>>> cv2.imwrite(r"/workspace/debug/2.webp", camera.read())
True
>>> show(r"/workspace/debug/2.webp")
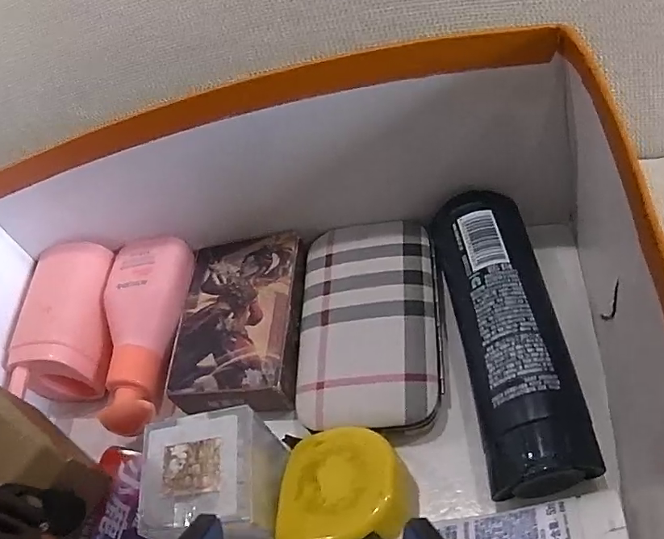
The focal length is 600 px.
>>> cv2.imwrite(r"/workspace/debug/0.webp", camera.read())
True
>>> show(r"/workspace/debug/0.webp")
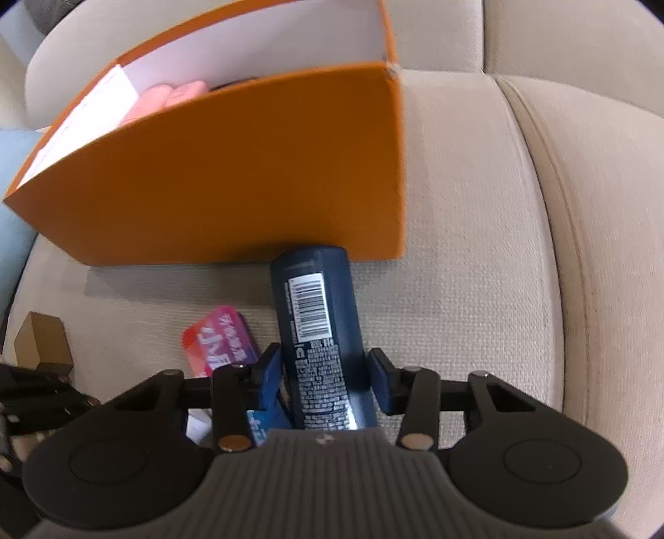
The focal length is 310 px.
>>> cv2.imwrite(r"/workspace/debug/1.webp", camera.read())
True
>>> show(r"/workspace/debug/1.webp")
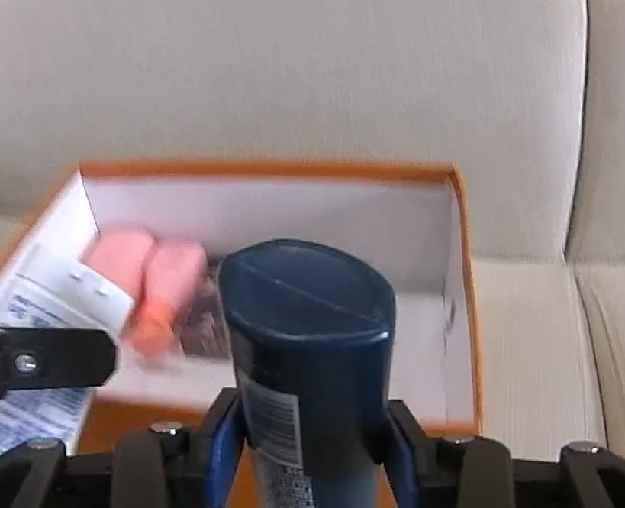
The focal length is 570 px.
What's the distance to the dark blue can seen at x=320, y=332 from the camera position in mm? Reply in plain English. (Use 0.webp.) Around 126mm.
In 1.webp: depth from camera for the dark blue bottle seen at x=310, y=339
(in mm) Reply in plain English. Looks like 91mm.
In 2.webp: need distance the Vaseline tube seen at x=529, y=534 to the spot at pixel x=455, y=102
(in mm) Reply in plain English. Best guess: 158mm.
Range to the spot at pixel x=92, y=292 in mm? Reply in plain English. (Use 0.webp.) Roughly 225mm.
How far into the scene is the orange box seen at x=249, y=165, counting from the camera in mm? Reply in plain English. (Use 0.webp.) 115mm from the camera.
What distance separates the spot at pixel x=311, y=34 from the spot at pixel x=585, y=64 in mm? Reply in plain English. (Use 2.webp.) Around 184mm.
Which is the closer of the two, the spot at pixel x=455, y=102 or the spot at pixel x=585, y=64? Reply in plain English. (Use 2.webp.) The spot at pixel x=585, y=64, by the look of it.
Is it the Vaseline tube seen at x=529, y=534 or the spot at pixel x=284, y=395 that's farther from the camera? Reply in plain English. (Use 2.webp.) the spot at pixel x=284, y=395
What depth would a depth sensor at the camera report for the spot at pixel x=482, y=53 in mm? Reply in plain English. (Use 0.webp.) About 276mm.
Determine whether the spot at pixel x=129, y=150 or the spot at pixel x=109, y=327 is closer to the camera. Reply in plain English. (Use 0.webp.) I'd say the spot at pixel x=129, y=150.
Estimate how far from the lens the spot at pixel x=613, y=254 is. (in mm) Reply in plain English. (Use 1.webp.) Depth: 491mm.
